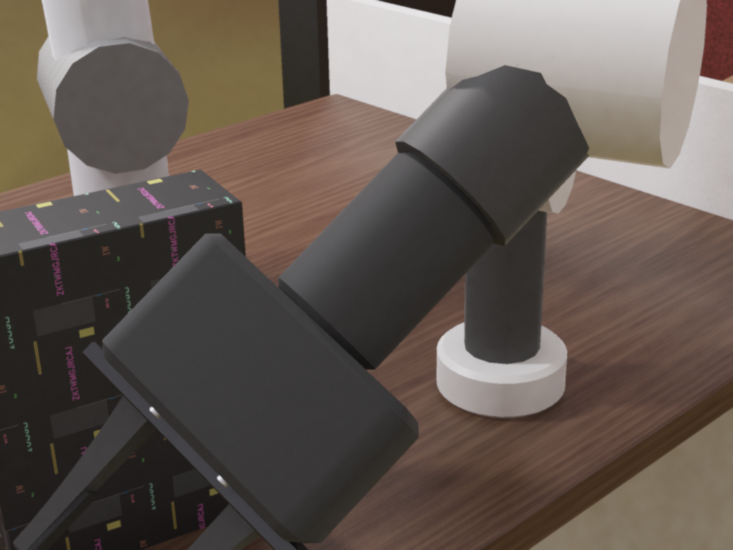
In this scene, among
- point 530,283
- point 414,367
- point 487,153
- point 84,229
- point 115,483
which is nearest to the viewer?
point 487,153

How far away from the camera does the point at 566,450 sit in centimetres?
80.4

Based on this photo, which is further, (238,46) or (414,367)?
(238,46)

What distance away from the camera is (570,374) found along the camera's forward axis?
89.2cm

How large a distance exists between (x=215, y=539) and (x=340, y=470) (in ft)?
0.178

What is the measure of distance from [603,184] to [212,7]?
3645mm

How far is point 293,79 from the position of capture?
2754mm

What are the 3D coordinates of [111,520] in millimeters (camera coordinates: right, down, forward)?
(-150, 144, 700)

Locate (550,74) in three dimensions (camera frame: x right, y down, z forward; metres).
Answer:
(0.064, -0.069, 0.411)

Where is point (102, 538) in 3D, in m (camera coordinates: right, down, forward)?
(-0.155, 0.155, 0.702)

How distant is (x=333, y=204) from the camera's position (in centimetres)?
119.5

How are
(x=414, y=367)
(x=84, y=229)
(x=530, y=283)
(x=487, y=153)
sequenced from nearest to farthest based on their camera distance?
(x=487, y=153) → (x=84, y=229) → (x=530, y=283) → (x=414, y=367)

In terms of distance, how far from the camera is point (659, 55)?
39.4 cm

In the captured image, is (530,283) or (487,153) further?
(530,283)

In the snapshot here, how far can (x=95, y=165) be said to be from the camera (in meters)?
0.908

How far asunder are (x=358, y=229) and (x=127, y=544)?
14.76 inches

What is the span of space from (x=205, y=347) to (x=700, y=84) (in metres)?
0.830

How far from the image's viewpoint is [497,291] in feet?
2.677

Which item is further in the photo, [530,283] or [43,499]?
[530,283]

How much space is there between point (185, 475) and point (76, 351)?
0.376 feet

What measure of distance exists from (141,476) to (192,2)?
4.238m

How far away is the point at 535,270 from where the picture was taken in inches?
32.11

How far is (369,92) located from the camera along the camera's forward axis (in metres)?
1.473
